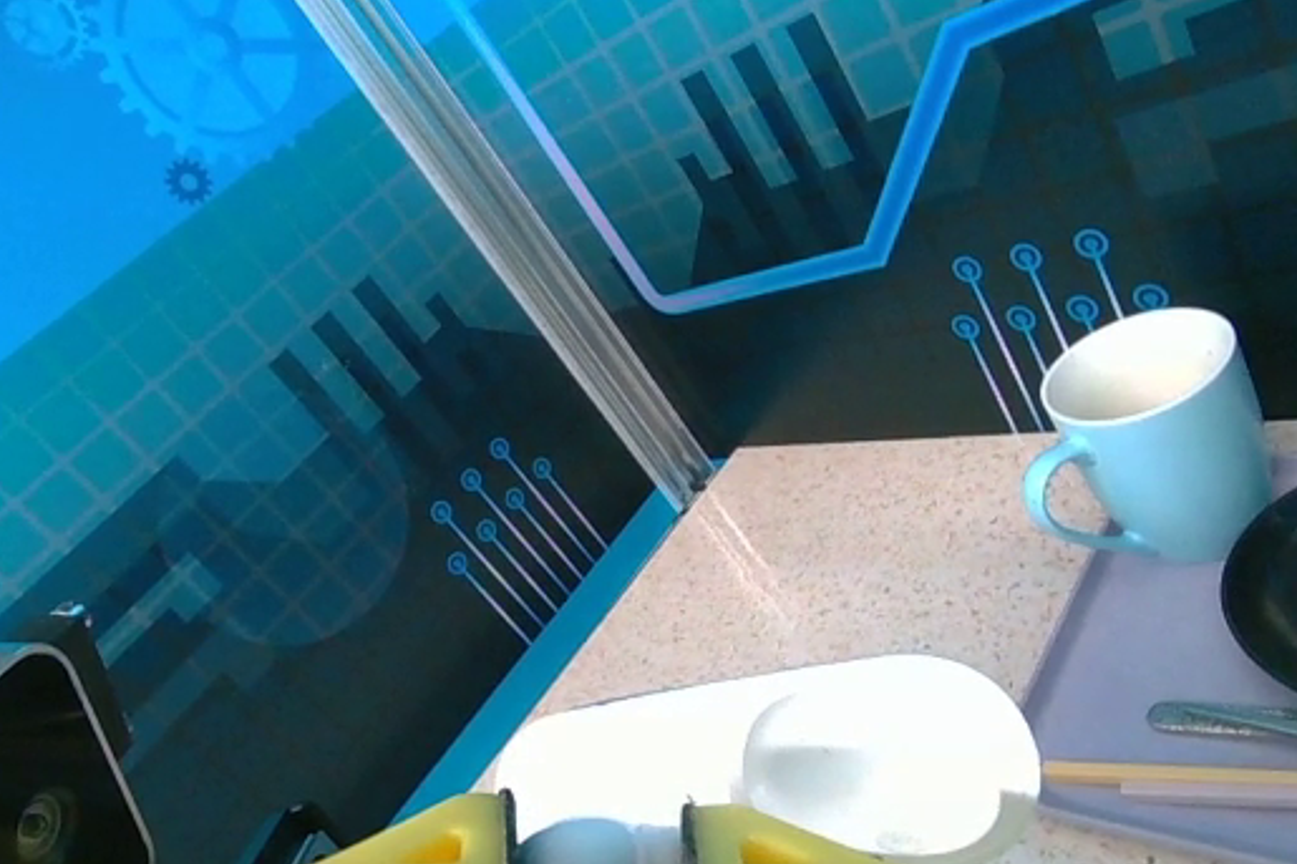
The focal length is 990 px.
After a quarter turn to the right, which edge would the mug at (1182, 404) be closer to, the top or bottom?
Bottom.
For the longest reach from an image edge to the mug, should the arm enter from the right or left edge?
Left.
